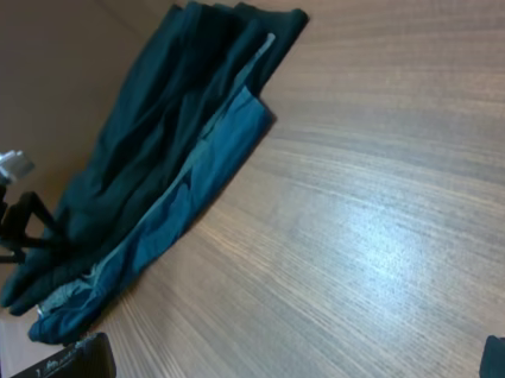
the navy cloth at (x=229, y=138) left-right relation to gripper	left
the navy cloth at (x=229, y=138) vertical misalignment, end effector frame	1.7 in down
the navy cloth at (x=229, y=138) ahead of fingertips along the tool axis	15.6 in
